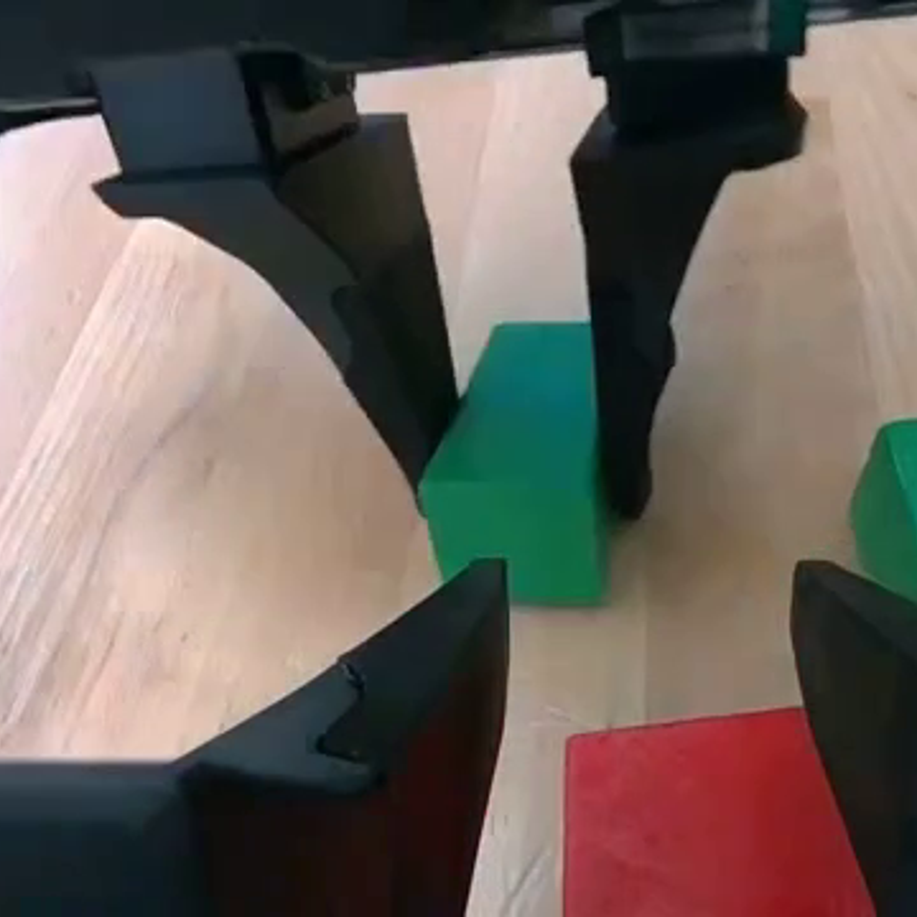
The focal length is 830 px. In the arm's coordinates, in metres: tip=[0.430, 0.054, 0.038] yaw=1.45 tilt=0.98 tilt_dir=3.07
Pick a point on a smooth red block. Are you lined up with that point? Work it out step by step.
Smooth red block: at (704, 824)
Going straight down, the gripper lands at: (655, 714)
Offset right in the picture ≈ 0.006 m
Offset up in the picture ≈ -0.019 m
Picture right, in the arm's axes = (cos(yaw), sin(yaw)) = (cos(1.45), sin(1.45)) = (0.121, 0.993)
Picture up, in the arm's axes = (-sin(yaw), cos(yaw)) = (-0.993, 0.121)
Move = offset right × picture right + offset up × picture up = 0.006 × (0.121, 0.993) + (-0.019) × (-0.993, 0.121) = (0.020, 0.004) m
Target = tip + move = (0.430, 0.054) + (0.020, 0.004) = (0.450, 0.058) m
Distance to move = √(0.020² + 0.004²) = 0.02040 m
Lined up (within 0.02 m)? 0.02040 ≥ 0.02, so no
